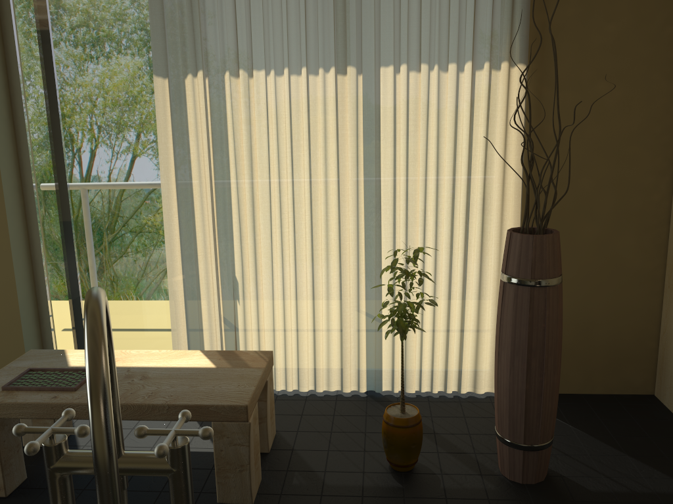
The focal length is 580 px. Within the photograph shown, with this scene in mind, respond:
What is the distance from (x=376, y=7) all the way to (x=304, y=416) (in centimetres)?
193

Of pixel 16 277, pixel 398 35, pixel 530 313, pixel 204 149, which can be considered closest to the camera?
pixel 530 313

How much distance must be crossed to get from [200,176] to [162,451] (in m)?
2.27

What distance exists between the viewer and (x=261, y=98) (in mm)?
2757

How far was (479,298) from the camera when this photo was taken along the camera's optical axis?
9.40ft

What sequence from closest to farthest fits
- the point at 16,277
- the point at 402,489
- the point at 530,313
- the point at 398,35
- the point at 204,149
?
the point at 530,313 < the point at 402,489 < the point at 398,35 < the point at 204,149 < the point at 16,277

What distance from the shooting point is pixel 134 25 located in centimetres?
293

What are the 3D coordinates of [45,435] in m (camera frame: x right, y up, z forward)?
(-0.37, -0.24, 0.74)

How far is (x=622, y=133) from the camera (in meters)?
2.70

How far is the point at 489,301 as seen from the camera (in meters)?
2.87

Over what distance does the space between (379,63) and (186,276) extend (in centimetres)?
141

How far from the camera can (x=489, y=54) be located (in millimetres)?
2646

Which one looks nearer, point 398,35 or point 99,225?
point 398,35

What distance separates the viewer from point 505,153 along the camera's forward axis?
8.92 feet

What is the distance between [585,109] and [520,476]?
164 centimetres

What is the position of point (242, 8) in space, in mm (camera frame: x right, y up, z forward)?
(-433, 1081, 2678)

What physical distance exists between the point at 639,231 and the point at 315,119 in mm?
1638

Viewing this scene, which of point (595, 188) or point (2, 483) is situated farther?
point (595, 188)

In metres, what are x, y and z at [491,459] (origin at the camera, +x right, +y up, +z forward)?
(0.64, -0.90, 2.41)

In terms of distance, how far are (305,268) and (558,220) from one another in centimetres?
125

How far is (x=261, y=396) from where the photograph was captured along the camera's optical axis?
244 cm

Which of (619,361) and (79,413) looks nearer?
(79,413)

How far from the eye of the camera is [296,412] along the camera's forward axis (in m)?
2.84
